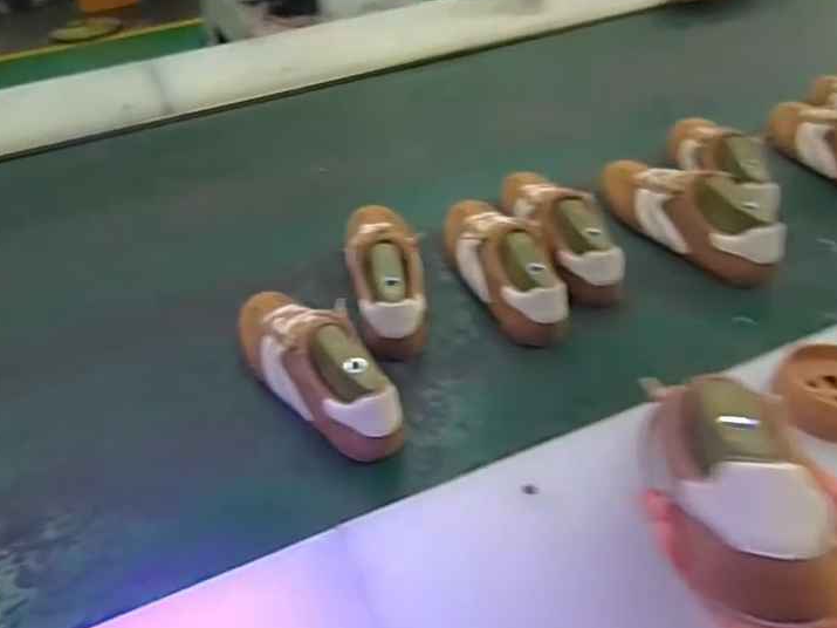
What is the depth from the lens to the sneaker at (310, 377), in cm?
63.4
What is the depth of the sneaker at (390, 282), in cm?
73.5
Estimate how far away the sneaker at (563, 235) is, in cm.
77.5
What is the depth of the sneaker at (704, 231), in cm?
78.0
